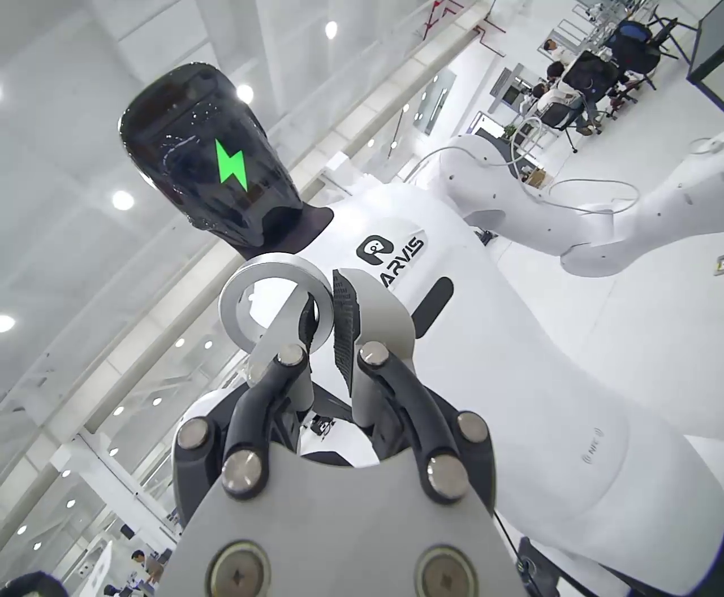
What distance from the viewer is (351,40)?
164.94 inches

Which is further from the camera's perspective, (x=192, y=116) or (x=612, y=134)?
(x=612, y=134)

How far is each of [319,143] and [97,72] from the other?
326.5cm

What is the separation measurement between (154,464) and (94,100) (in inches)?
237.16

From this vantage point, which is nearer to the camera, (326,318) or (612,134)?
(326,318)

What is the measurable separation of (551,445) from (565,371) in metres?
0.08

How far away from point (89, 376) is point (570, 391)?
6.04 meters

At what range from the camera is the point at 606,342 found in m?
1.35

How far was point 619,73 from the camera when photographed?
2246 mm

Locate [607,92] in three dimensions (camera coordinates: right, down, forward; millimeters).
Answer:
(2752, -2068, 2506)

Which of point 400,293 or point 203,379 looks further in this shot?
point 203,379

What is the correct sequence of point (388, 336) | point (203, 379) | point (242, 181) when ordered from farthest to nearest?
point (203, 379) > point (242, 181) > point (388, 336)

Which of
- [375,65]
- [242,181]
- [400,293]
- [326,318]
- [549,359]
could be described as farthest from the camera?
[375,65]

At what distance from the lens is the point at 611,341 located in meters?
1.32

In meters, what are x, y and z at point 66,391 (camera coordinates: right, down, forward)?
(-4.628, 1.681, 4.303)

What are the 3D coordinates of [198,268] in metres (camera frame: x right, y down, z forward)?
(-2.541, -0.373, 4.673)

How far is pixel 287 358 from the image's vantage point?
0.09 meters

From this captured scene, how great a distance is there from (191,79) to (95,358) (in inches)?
232.21

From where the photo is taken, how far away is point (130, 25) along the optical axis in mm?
2403

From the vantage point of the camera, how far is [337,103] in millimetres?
4832

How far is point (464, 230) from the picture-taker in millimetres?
286

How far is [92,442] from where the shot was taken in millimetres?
4355

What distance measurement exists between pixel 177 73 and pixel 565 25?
7.00 metres
